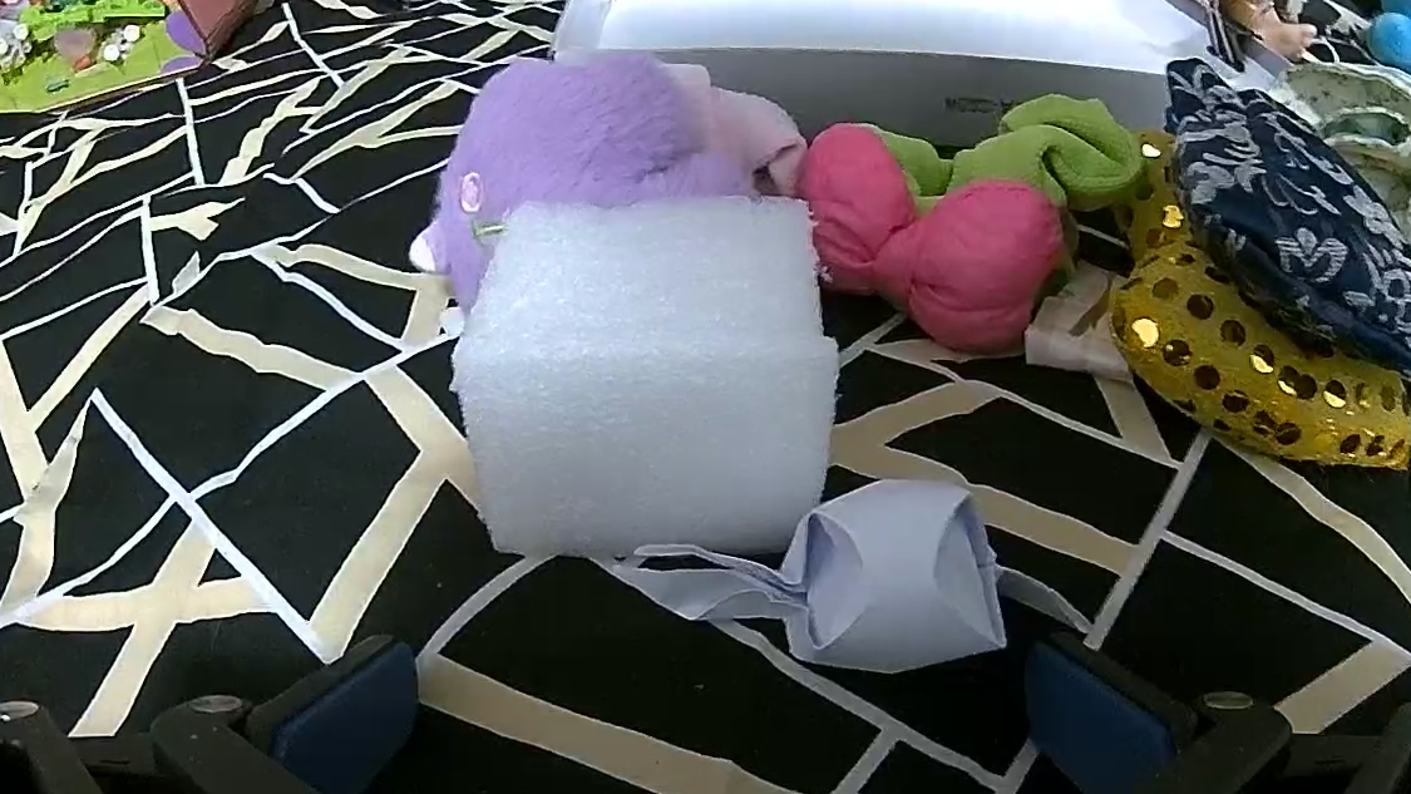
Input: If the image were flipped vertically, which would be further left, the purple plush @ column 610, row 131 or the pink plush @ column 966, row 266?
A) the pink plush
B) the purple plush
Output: B
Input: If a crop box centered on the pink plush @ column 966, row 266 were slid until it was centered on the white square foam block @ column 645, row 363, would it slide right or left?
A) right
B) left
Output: B
